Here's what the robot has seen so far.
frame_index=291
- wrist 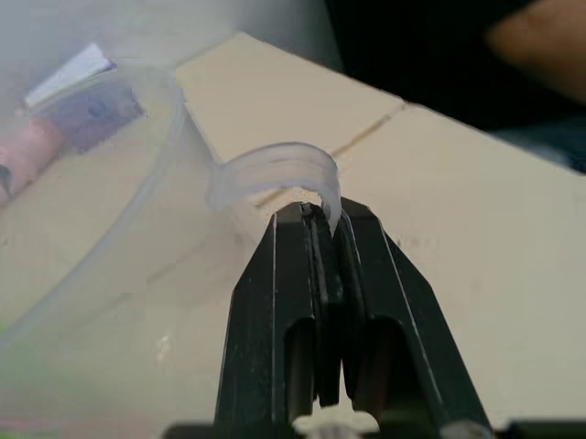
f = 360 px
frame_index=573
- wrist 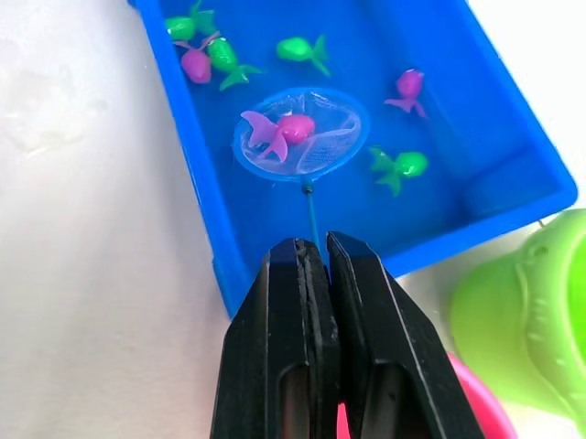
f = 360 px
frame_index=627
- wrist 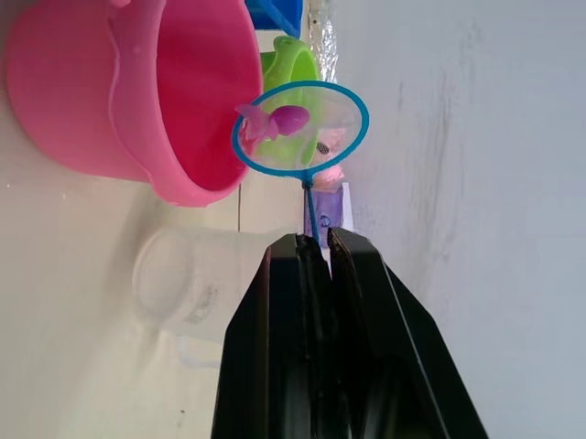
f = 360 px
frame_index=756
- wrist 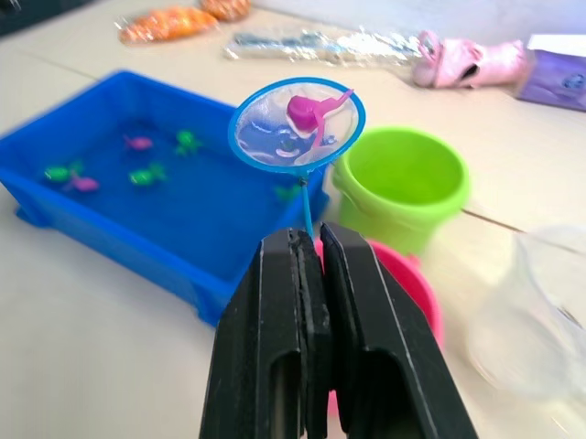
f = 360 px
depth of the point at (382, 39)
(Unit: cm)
60.7
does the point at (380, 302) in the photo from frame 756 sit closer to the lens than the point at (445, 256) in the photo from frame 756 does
yes
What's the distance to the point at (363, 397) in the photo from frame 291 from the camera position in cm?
6.5
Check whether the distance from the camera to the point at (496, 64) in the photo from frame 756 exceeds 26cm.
yes
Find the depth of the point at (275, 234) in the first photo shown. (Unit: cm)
7.2
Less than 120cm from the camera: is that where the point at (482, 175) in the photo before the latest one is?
yes
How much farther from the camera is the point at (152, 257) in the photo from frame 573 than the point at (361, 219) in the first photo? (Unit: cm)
13.0
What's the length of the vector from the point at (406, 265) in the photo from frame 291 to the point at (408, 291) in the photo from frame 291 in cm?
0.5
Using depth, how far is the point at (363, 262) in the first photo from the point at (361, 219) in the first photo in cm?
1.2
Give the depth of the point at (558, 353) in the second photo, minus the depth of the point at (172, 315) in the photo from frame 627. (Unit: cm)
-7.4
